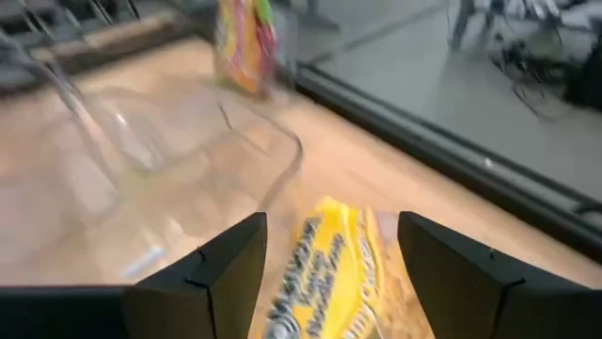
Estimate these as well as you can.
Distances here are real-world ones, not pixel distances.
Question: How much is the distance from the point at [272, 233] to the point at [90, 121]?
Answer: 34.3 centimeters

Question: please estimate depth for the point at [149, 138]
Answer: 39.6 centimeters

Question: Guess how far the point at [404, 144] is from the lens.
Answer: 33.5 centimeters

